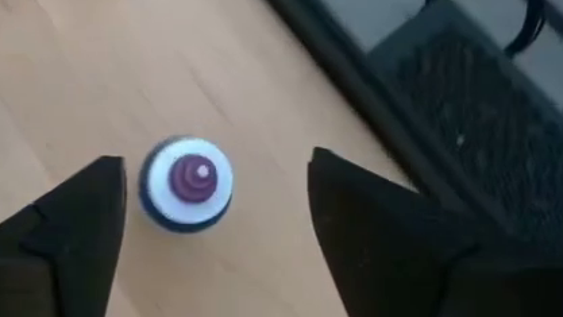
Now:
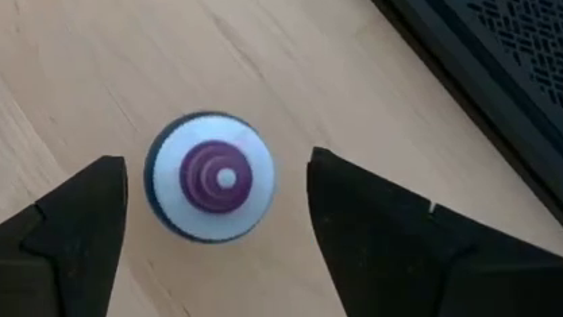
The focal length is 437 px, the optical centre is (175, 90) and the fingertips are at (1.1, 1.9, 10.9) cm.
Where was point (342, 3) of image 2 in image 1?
[287, 62]
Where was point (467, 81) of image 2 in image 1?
[383, 121]
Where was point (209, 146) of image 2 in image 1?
[189, 158]
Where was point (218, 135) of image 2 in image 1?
[194, 150]
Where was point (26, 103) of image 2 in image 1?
[27, 131]
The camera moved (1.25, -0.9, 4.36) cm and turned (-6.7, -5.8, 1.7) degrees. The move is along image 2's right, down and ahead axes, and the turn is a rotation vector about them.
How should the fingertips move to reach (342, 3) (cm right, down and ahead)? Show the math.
In image 1: (287, 62)
Lens distortion: small
Without the rotation = (287, 62) rotated by (6.7, 5.8, -1.7) degrees = (336, 4)
Disparity in x = 336 - 342 = -6 px, too small to triangulate
Estimated depth ≈ 19.8 cm
Right of the camera = (x - centre x) × depth / focal length = (342 - 175) × 19.8 / 437 = 7.6 cm
Down from the camera = (y - centre y) × depth / focal length = (3 - 90) × 19.8 / 437 = -3.9 cm
Offset = (right, down, depth) - fingertips = (7.6, -3.9, 19.8) - (1.1, 1.9, 10.9) = (6.5, -5.8, 8.9) cm
Between the fingers? no
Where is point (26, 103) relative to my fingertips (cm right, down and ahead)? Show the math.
In image 1: (27, 131)
Lens distortion: small
Without the rotation = (27, 131) rotated by (6.7, 5.8, -1.7) degrees = (76, 83)
Disparity in x = 76 - 26 = 50 px
Pixels from centre = 76 - 175 = -99 px
Depth = (focal length × move right - pixels from centre × move ahead) / disparity = (437 × 1.25 - (-99) × 4.36) / 50 = (546.25 - (-431.64)) / 50 = 977.89 / 50 = 19.6 cm
Right of the camera = (x - centre x) × depth / focal length = (26 - 175) × 19.6 / 437 = -6.7 cm
Down from the camera = (y - centre y) × depth / focal length = (103 - 90) × 19.6 / 437 = 0.6 cm
Offset = (right, down, depth) - fingertips = (-6.7, 0.6, 19.6) - (1.1, 1.9, 10.9) = (-7.8, -1.3, 8.7) cm
Between the fingers? no
